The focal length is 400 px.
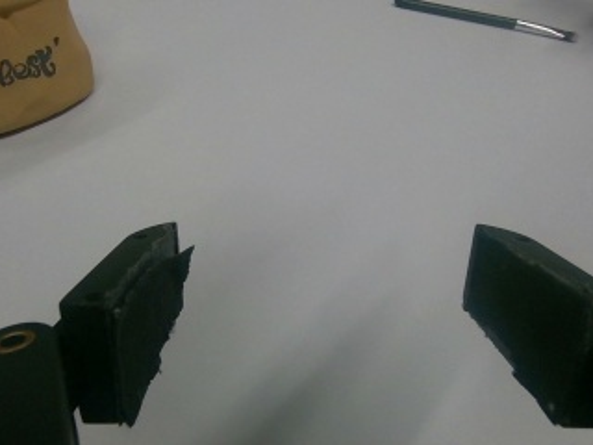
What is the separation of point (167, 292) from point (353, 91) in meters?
0.21

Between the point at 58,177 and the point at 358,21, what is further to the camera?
the point at 358,21

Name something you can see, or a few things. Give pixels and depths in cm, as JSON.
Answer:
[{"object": "brush", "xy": [484, 19], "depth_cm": 34.9}]

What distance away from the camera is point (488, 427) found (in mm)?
148

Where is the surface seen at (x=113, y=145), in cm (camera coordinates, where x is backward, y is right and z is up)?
(-20.9, -9.6, 4.0)

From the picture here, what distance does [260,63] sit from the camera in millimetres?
270

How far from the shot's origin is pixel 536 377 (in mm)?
76

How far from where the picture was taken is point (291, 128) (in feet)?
0.77

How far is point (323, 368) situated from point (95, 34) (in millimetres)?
260

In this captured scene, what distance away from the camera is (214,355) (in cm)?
15.2

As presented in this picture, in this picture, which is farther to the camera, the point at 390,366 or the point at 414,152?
the point at 414,152

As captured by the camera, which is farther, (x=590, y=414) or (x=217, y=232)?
(x=217, y=232)

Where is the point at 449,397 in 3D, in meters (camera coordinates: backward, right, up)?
(-0.153, 0.058, -0.067)

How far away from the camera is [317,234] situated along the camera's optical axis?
192 millimetres

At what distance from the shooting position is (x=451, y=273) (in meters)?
0.19

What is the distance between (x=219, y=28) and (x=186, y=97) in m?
0.08

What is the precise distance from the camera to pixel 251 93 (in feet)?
0.82

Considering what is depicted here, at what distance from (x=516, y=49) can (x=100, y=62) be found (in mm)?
314
